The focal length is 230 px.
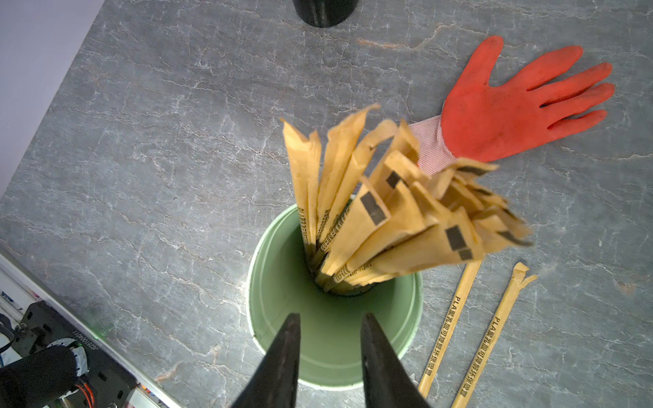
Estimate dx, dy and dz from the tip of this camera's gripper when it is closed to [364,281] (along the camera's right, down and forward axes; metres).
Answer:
(0.017, -0.014, 0.014)

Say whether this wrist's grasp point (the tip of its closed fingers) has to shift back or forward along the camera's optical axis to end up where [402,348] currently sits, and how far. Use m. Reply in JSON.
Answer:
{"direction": "forward", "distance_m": 0.031}

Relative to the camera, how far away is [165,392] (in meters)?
0.305

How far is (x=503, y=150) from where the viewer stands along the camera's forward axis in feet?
0.852

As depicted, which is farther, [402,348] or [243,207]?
[243,207]

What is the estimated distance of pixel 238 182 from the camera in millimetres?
311

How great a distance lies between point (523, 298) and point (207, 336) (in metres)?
0.387

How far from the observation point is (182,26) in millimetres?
341

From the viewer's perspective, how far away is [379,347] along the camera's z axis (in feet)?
0.248

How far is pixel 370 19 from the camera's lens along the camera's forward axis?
0.993 ft

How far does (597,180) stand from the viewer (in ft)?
0.839

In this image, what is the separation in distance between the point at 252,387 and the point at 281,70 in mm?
332

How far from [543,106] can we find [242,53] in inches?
15.27

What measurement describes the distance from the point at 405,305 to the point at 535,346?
22.8 cm

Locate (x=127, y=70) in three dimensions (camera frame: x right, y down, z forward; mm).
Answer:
(-306, -182, 348)

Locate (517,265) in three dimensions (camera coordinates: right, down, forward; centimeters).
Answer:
(21.3, 7.0, 25.7)

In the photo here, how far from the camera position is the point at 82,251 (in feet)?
1.107

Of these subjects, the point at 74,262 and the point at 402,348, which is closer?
the point at 402,348

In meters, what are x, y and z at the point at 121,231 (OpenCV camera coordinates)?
(-0.299, 0.045, 0.331)

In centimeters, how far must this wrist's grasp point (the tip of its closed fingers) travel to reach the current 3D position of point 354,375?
6.4

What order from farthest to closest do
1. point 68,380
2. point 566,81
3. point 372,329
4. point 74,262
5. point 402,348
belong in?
point 74,262
point 68,380
point 566,81
point 402,348
point 372,329

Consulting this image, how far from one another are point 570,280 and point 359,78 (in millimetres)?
327

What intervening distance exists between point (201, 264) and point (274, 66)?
0.271 m

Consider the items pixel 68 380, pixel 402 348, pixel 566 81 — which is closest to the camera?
pixel 402 348

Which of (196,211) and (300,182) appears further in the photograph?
(196,211)

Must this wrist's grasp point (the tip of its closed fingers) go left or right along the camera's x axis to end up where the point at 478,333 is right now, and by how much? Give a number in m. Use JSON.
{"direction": "right", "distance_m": 0.171}

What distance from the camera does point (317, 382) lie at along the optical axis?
0.131 metres
